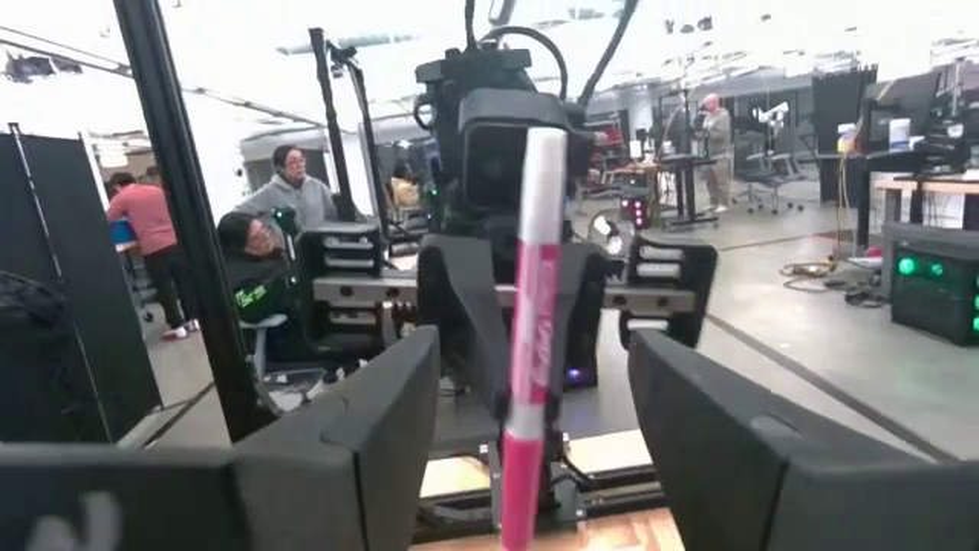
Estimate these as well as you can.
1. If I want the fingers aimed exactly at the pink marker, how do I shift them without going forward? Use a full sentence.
In the wrist camera view, aligning the jaws with the pink marker takes a move of 0.005 meters to the right and 0.027 meters up.
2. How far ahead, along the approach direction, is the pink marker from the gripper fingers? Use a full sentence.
In the pointing direction, the distance still to close between the jaws and the pink marker is 0.042 meters.
